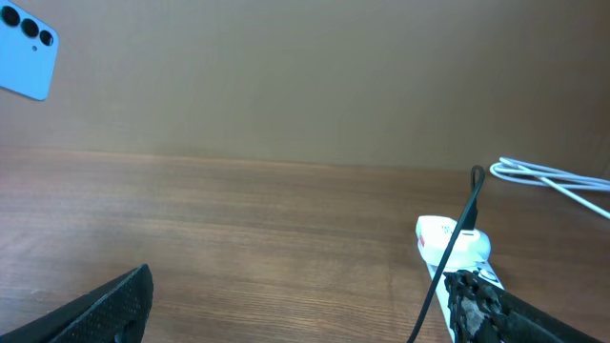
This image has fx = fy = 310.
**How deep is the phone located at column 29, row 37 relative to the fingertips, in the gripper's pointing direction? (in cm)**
about 20 cm

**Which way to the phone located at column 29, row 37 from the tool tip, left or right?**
left

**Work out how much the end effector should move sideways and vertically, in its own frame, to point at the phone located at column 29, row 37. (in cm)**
left by 23 cm / up by 7 cm

